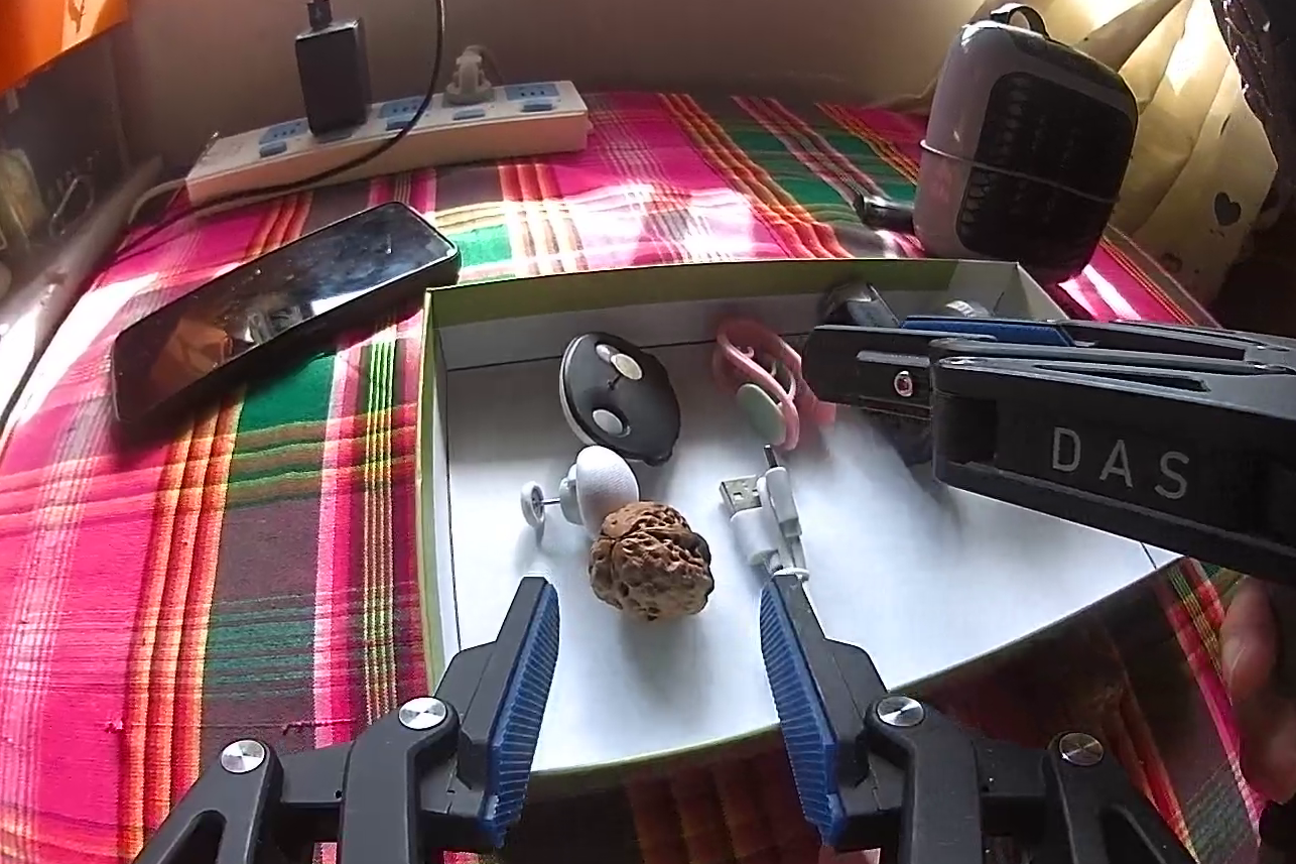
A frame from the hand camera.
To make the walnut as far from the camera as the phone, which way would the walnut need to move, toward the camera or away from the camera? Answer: Away from the camera.
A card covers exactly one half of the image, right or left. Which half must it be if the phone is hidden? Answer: Left.
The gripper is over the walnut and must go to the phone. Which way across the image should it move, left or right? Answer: Left.
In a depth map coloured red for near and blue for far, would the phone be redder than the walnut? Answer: No.
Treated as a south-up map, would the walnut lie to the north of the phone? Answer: Yes.
